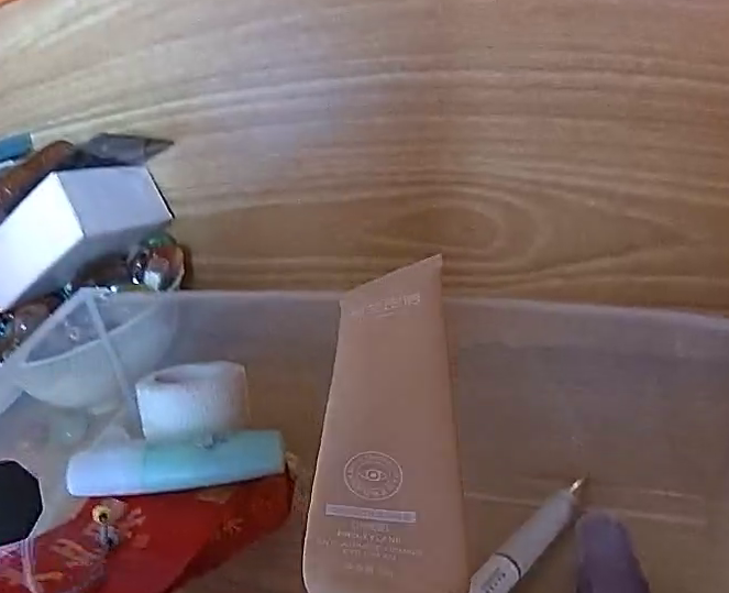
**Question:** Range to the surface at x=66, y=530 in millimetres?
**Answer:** 186 millimeters

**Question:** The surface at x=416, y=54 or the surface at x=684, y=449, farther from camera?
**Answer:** the surface at x=416, y=54

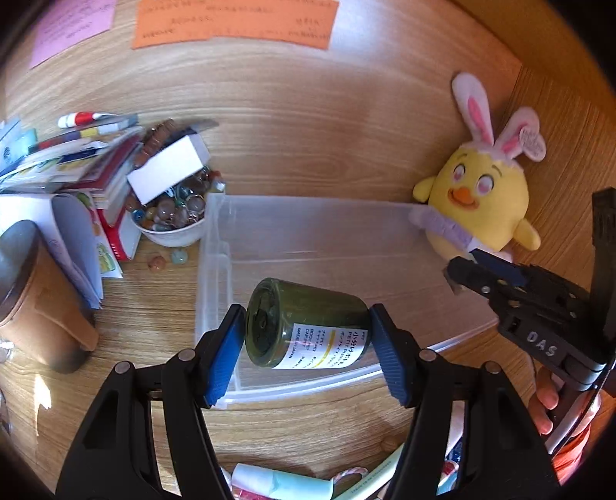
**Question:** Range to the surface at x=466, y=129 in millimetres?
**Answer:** 274 millimeters

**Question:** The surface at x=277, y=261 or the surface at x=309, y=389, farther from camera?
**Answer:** the surface at x=277, y=261

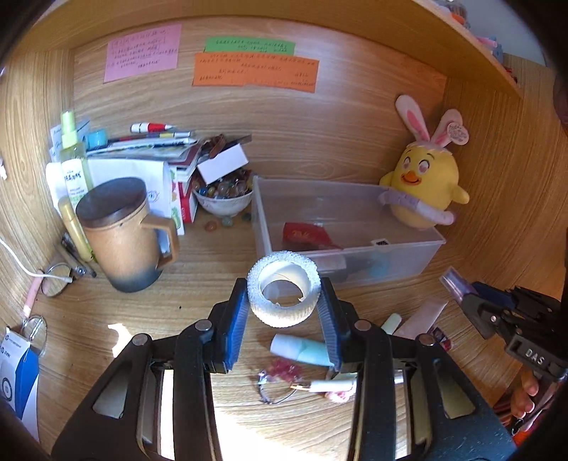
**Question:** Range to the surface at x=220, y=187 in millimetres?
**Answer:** 309 millimeters

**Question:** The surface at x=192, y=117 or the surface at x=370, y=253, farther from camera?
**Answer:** the surface at x=192, y=117

